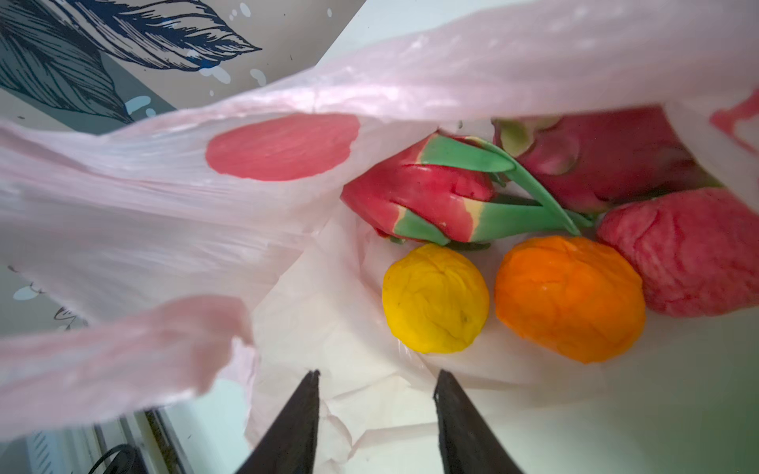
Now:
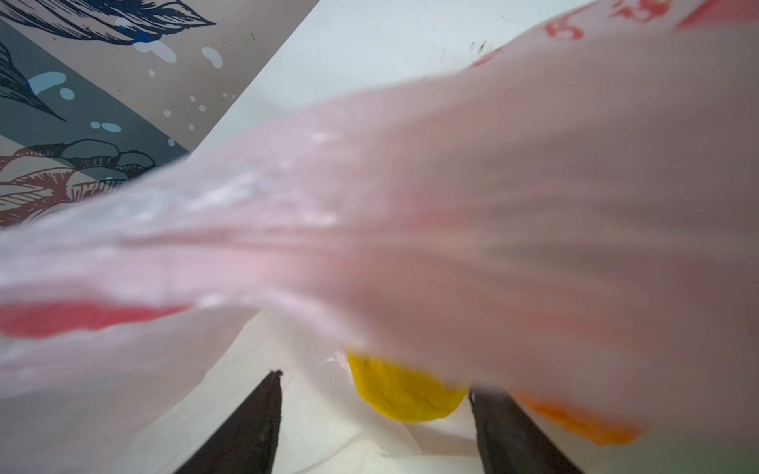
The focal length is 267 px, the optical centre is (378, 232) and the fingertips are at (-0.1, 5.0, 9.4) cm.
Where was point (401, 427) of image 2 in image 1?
[419, 363]
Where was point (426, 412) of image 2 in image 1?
[446, 340]
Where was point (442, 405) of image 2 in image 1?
[460, 337]
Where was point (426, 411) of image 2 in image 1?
[446, 340]
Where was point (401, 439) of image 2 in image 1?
[418, 375]
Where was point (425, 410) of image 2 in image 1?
[445, 338]
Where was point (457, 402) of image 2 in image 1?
[472, 336]
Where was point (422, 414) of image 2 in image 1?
[440, 342]
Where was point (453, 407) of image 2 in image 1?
[468, 340]
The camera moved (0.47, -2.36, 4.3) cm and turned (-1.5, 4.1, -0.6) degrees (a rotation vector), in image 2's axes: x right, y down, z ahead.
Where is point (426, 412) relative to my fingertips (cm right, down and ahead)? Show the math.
Match in image 1: (446, 340)
Lens distortion: small
Corrected for the turn = (446, 340) rotated by (1.5, -4.1, 0.6) degrees = (424, 331)
Disparity in y = 331 - 412 = -81 px
Pixels from centre = 331 - 232 = 99 px
Depth = (focal length * move down - pixels from centre * move ahead) / disparity = (267 * (-2.36) - 99 * 4.3) / (-81) = (-630.12 - 425.7) / (-81) = -1055.82 / (-81) = 13.0 cm
Right of the camera ~ 2.4 cm
Down from the camera ~ 8.2 cm
From the fingertips = (right, down, depth) - fingertips = (2.4, 8.2, 13.0) - (-0.1, 5.0, 9.4) = (2.5, 3.2, 3.6) cm
Would closing now pinch that exact spot? no
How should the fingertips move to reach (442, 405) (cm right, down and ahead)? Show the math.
Match in image 1: (460, 337)
Lens distortion: small
Corrected for the turn = (460, 337) rotated by (1.5, -4.1, 0.6) degrees = (438, 328)
Disparity in y = 328 - 405 = -77 px
Pixels from centre = 328 - 232 = 96 px
Depth = (focal length * move down - pixels from centre * move ahead) / disparity = (267 * (-2.36) - 96 * 4.3) / (-77) = (-630.12 - 412.8) / (-77) = -1042.92 / (-77) = 13.5 cm
Right of the camera ~ 3.3 cm
Down from the camera ~ 8.2 cm
From the fingertips = (right, down, depth) - fingertips = (3.3, 8.2, 13.5) - (-0.1, 5.0, 9.4) = (3.4, 3.2, 4.1) cm
Would closing now pinch that exact spot? no
